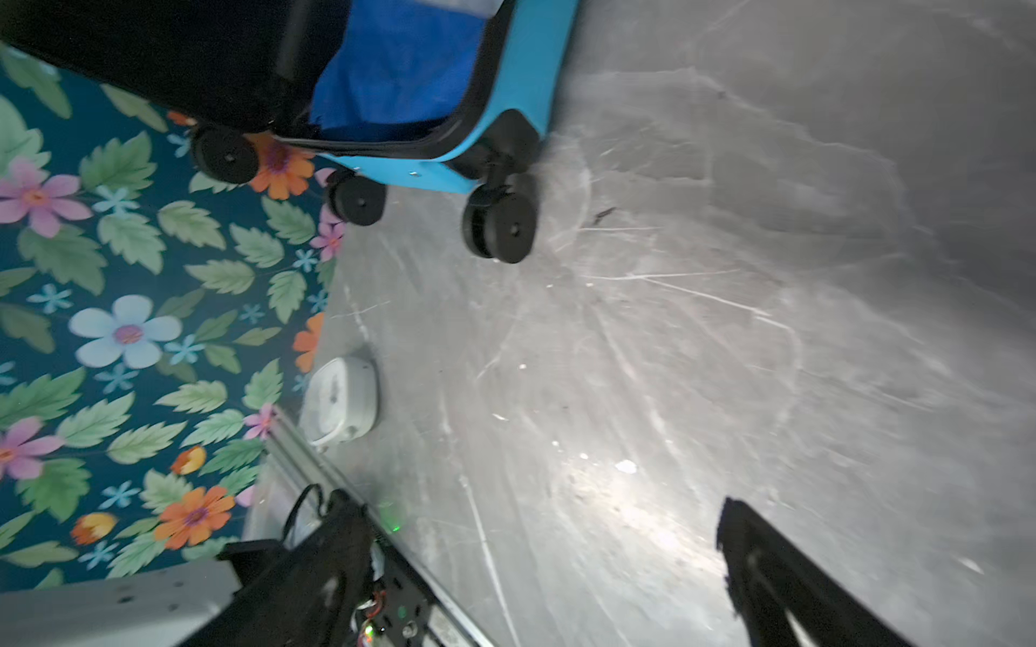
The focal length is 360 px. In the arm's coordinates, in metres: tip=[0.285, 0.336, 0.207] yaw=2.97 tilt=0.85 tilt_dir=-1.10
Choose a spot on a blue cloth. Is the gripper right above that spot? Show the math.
Blue cloth: at (397, 75)
Going straight down, the gripper lands at: (694, 432)
Gap right in the picture: about -0.247 m
Gap up in the picture: about 0.326 m
Picture right, in the arm's axes = (cos(yaw), sin(yaw)) = (cos(2.97), sin(2.97)) = (-0.985, 0.171)
Picture up, in the arm's axes = (-sin(yaw), cos(yaw)) = (-0.171, -0.985)
Move = gap right * picture right + gap up * picture up = -0.247 * (-0.985, 0.171) + 0.326 * (-0.171, -0.985) = (0.188, -0.363) m
Goal = tip + move = (0.285, 0.336) + (0.188, -0.363) = (0.473, -0.027) m
Length of the move = sqrt(0.188^2 + (-0.363)^2) = 0.409 m
Lined up (within 0.02 m)? 0.409 >= 0.02, so no
